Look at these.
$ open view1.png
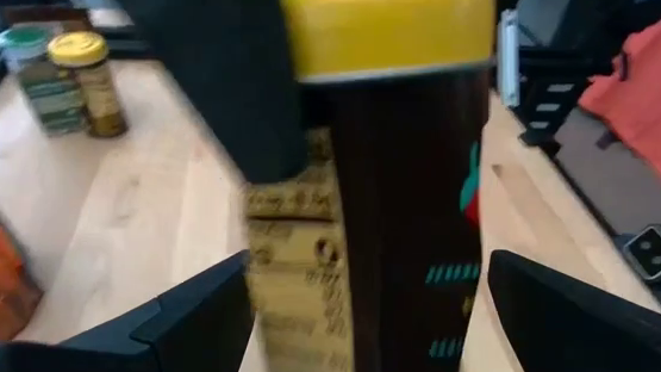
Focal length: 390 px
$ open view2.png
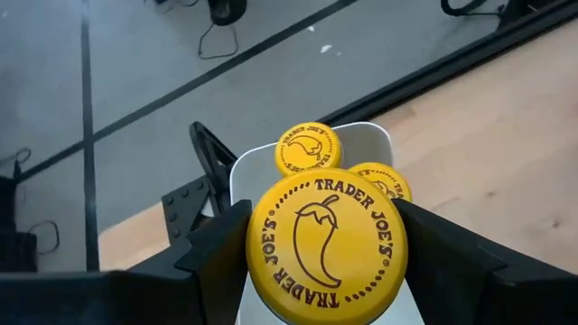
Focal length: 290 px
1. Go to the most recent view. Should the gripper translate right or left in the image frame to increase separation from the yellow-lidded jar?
left
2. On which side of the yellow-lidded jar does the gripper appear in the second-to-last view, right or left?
right
